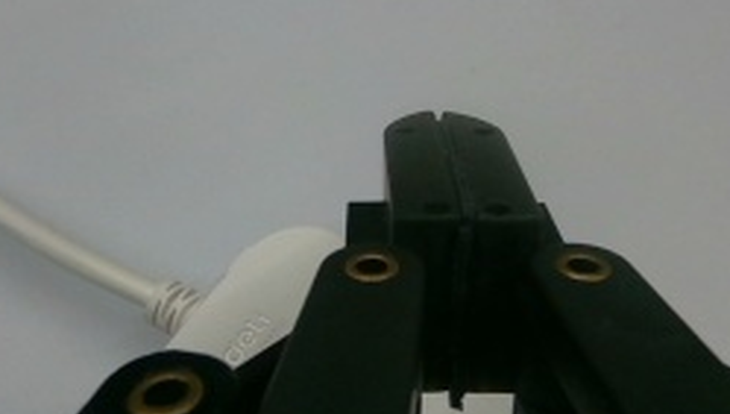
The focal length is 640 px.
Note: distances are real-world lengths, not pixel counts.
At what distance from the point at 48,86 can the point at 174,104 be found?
4.7 centimetres

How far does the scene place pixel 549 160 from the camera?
0.208 meters

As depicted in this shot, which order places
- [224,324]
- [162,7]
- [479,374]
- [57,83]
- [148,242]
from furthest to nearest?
[162,7] > [57,83] > [148,242] > [224,324] > [479,374]

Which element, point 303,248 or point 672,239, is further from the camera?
point 672,239

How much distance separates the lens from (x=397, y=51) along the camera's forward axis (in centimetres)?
23.9

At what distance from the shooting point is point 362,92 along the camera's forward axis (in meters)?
0.226

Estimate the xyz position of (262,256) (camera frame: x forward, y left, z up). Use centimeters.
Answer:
(15.3, 2.4, -1.2)

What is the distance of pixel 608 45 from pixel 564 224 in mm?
89

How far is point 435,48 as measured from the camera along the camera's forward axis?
239 mm

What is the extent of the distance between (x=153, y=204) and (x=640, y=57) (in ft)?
0.601

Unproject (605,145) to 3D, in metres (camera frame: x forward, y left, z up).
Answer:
(0.212, -0.082, 0.021)

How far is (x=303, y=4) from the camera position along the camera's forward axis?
10.04 inches

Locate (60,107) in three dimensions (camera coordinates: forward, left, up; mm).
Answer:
(224, 106, 35)

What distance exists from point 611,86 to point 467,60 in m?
0.053

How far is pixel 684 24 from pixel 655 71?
0.033m

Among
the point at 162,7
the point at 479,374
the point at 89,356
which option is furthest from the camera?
the point at 162,7

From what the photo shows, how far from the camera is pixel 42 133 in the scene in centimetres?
21.7

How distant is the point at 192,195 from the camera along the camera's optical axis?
202 millimetres

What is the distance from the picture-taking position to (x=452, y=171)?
0.092m

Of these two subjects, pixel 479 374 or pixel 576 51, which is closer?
pixel 479 374

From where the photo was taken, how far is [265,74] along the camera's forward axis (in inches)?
9.13

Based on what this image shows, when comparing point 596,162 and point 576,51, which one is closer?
point 596,162

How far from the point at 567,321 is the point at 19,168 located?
19.6cm
